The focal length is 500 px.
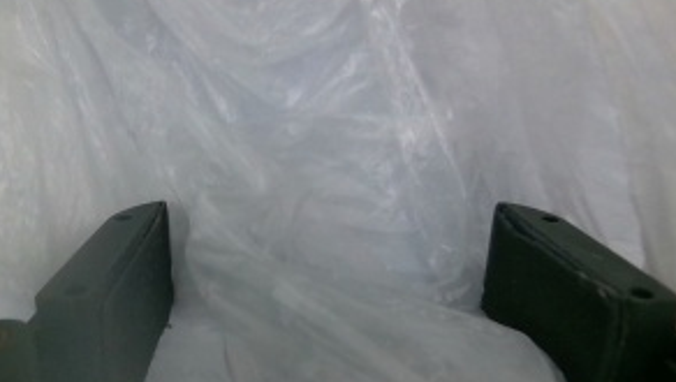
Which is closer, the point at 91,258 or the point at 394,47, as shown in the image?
the point at 91,258

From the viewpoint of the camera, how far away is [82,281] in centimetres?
6.8

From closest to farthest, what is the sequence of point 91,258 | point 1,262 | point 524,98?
point 91,258 < point 1,262 < point 524,98

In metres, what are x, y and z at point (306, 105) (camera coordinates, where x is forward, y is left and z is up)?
(0.118, 0.008, 0.020)

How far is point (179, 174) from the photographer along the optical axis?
114mm

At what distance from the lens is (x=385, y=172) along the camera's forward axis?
11.7cm

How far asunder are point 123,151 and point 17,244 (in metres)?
0.03

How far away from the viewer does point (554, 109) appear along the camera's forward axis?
135mm

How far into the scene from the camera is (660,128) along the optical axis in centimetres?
13.5

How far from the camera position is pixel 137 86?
0.12 m

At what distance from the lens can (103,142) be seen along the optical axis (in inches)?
4.38

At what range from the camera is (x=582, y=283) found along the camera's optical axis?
80 mm

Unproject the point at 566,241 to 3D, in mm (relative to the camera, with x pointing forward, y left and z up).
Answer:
(88, -38, -9)

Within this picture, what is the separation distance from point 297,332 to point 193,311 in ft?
0.08

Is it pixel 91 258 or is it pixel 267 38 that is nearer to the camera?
pixel 91 258

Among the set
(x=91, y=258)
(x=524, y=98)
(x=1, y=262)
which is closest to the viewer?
(x=91, y=258)

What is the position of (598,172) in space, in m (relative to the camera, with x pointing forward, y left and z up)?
(0.122, -0.059, 0.004)

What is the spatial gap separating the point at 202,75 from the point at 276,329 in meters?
0.06

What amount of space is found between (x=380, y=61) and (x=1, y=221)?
9.4 centimetres

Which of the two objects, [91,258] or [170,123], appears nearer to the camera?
[91,258]

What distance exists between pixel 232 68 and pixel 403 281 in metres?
0.06

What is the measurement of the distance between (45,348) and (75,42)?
0.08m

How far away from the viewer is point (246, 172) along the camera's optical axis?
116 millimetres
